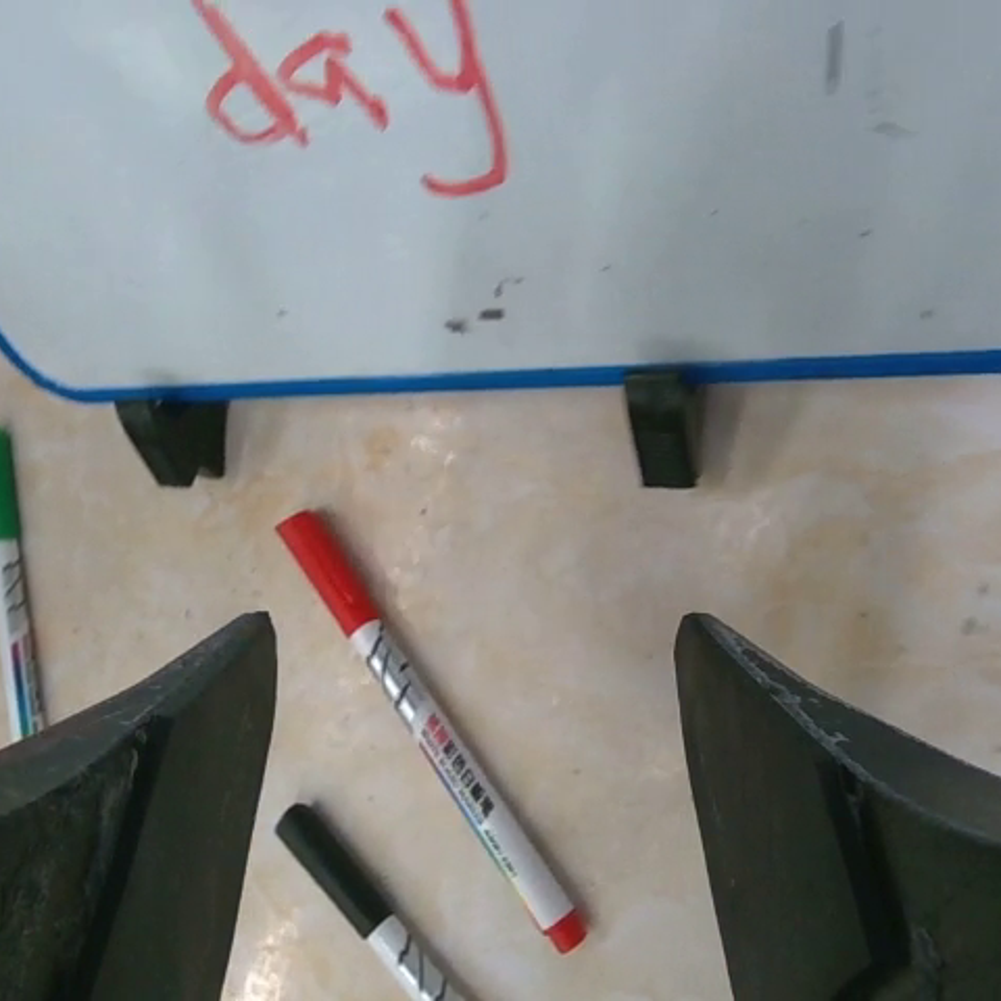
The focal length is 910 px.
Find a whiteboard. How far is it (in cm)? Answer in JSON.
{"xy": [234, 197], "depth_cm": 20.3}
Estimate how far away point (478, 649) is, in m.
0.25
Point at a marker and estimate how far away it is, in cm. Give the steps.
Pixel: (309, 541)
Edge pixels: (293, 516), (574, 946)
Size in the image = sqrt((574 - 293)**2 + (946 - 516)**2) = 514 px
Actual size ~ 13.8 cm
Depth = focal length * actual size / size in the image = 910 * 13.8 / 514 = 24.4 cm
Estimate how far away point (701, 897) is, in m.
0.22
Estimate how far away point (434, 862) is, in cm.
25.1
